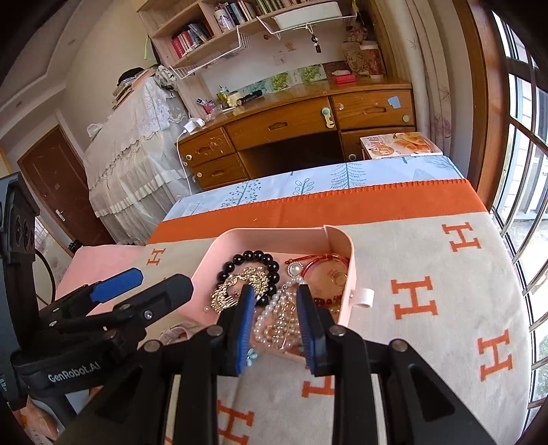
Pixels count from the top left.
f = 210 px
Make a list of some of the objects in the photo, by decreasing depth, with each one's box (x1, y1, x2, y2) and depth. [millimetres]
- white lace cover: [84, 77, 188, 190]; 933 mm
- wooden desk: [178, 78, 415, 190]; 766 mm
- red box: [334, 74, 356, 84]; 678 mm
- book: [360, 132, 443, 159]; 511 mm
- pink jewelry box: [178, 226, 356, 326]; 254 mm
- black bead bracelet: [216, 250, 280, 307]; 246 mm
- red bracelet: [285, 254, 349, 307]; 194 mm
- pearl necklace: [253, 276, 306, 351]; 191 mm

